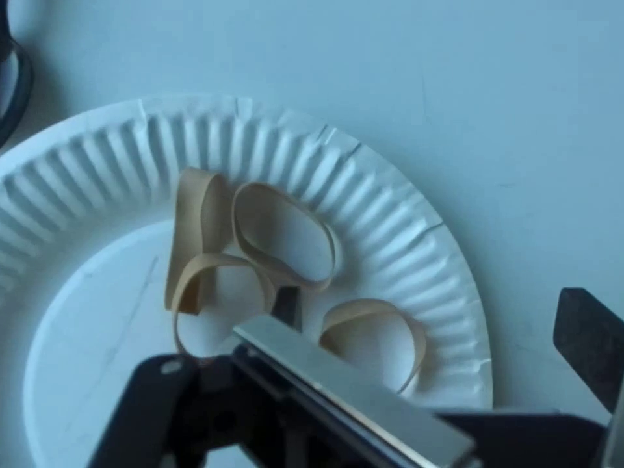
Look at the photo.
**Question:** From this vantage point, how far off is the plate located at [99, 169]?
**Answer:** 18.3 centimetres

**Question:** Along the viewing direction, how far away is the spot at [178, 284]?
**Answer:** 18.7 centimetres

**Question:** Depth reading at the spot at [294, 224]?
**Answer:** 19.4 centimetres

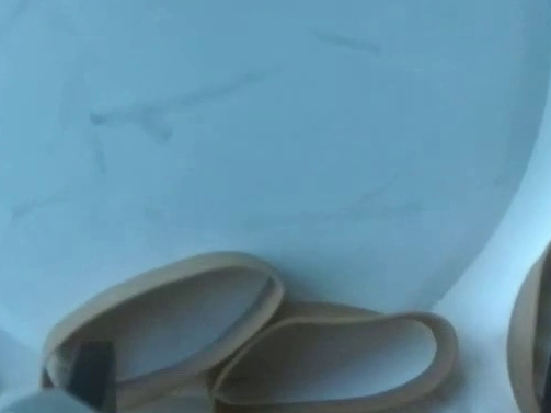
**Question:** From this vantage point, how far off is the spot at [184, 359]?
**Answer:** 17.7 centimetres

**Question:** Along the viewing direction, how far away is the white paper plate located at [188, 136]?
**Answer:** 16.8 centimetres

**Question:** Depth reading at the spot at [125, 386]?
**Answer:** 17.2 centimetres

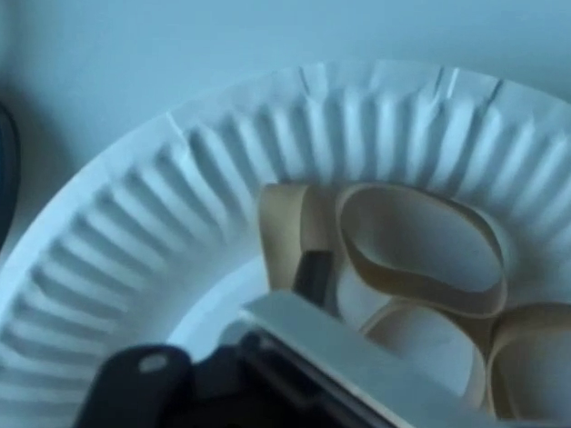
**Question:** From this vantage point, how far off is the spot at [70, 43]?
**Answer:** 18.9 centimetres

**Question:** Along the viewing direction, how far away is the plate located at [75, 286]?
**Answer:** 18.8 centimetres

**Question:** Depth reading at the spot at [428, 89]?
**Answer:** 16.4 centimetres

